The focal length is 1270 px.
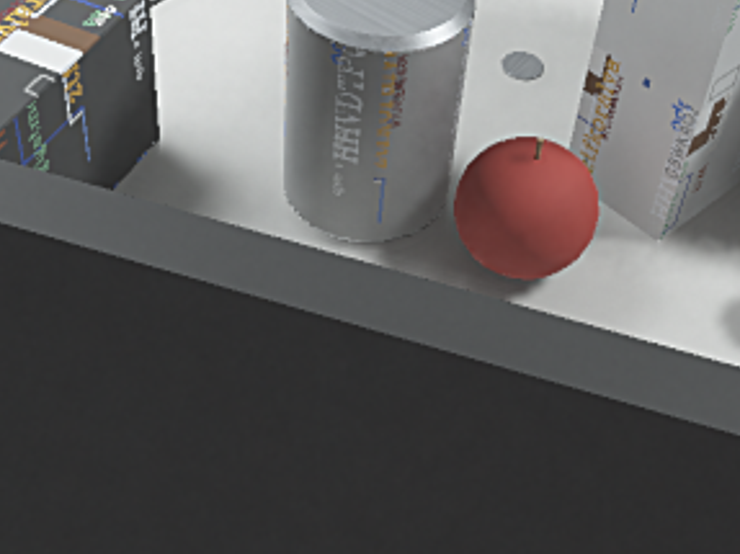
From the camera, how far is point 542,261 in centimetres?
51.1

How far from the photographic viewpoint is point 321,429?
1.076 feet

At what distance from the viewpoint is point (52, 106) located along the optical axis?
1.604 feet

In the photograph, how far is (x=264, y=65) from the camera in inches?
24.73

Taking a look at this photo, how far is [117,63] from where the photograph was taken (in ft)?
1.715

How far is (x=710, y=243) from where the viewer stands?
563mm

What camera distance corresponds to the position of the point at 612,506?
1.025 ft
